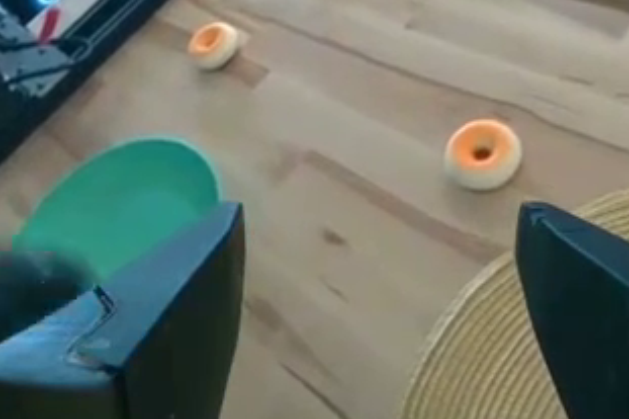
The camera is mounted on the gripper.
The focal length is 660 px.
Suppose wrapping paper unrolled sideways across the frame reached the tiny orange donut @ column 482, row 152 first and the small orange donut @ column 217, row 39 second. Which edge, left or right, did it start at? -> right
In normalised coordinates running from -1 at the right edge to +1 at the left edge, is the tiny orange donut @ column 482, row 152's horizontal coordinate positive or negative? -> negative
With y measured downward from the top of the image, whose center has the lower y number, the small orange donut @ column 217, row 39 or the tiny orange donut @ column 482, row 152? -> the small orange donut
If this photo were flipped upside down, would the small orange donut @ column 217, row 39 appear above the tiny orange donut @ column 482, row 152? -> no
